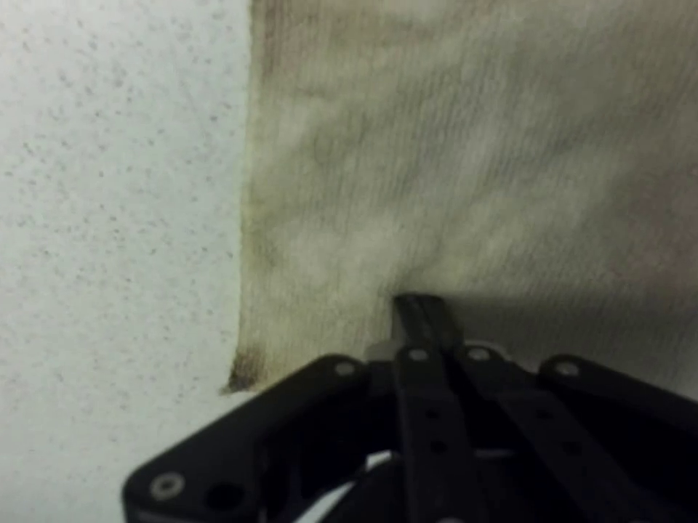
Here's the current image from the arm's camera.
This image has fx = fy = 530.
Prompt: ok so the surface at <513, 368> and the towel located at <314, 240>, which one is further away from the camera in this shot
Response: towel located at <314, 240>

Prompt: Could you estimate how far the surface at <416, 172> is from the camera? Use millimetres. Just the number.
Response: 150

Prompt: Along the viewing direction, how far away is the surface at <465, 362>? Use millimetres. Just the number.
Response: 126

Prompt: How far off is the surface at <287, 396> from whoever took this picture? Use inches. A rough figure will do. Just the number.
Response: 4

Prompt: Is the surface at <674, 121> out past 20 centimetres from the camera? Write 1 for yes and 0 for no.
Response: 0

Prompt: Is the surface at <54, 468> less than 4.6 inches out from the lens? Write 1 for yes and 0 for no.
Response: 0

